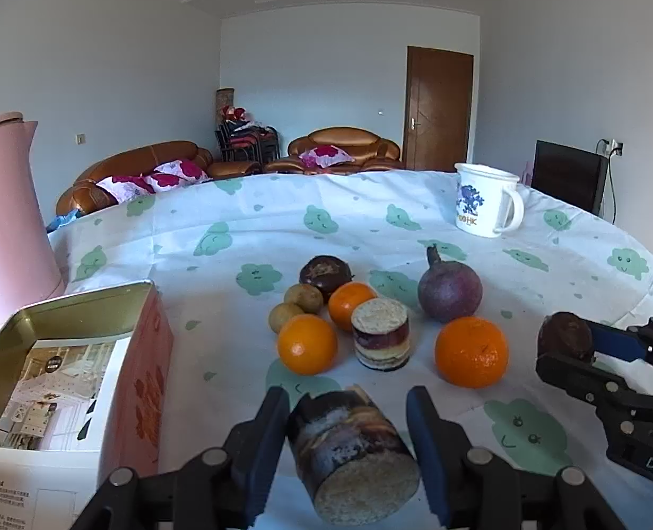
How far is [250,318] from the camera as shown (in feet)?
0.792

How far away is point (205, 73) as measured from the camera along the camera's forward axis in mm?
3631

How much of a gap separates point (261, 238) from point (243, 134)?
386.9 centimetres

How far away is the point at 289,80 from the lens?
387.2cm

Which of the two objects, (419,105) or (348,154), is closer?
(348,154)

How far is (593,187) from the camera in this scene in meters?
1.085

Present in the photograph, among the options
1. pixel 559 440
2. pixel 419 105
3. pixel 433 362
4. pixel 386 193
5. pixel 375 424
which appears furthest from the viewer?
pixel 419 105

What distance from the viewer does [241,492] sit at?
6.2cm

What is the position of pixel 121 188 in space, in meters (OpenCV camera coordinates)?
(-1.495, -0.613, 1.998)

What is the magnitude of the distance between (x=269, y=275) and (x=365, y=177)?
0.275m

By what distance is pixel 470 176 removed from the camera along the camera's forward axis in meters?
0.405

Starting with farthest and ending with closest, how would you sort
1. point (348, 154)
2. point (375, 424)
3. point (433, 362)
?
point (348, 154)
point (433, 362)
point (375, 424)

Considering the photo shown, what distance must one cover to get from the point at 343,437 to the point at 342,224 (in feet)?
1.234

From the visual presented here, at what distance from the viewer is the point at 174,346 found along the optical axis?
21.1 cm

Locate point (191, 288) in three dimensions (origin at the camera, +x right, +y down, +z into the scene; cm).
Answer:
(-12.7, 1.9, 28.7)

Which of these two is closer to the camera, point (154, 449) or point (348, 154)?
point (154, 449)

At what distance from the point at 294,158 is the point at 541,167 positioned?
260.0 centimetres

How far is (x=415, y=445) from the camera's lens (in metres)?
0.089

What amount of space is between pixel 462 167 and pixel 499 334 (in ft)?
1.076

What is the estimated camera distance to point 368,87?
12.423 ft

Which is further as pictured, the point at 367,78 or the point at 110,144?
the point at 367,78

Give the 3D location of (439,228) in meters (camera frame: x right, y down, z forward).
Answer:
(0.162, -0.056, 0.449)

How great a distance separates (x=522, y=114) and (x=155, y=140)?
3.725 m
